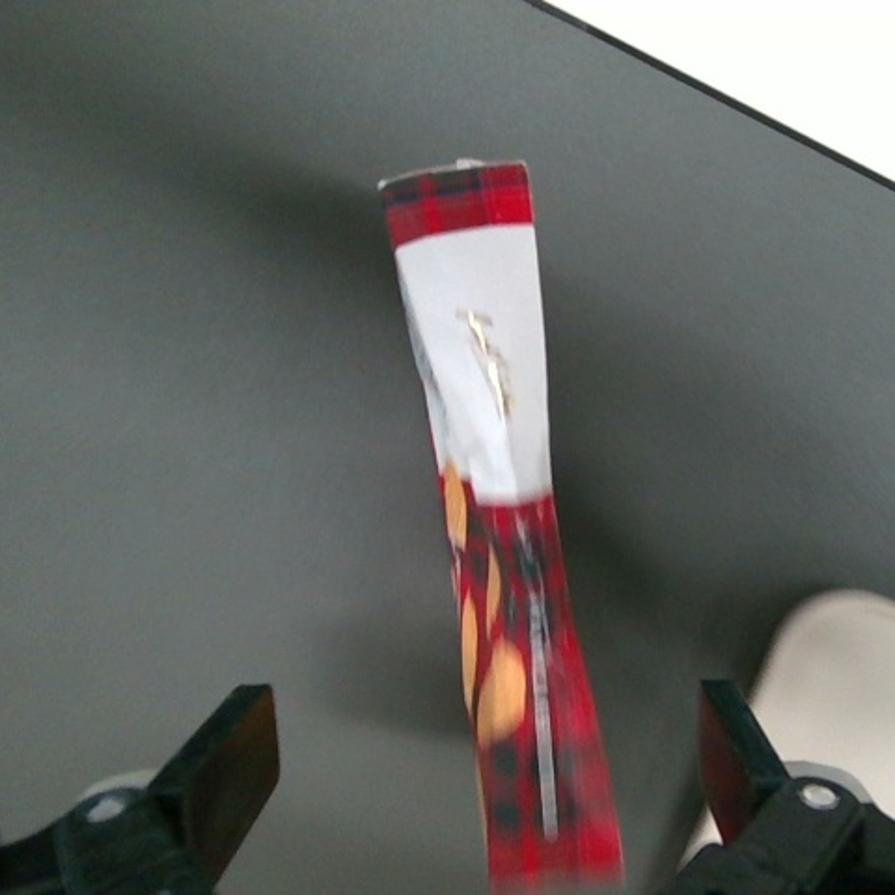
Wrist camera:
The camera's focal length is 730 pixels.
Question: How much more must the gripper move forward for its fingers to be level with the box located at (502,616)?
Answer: 4.6 cm

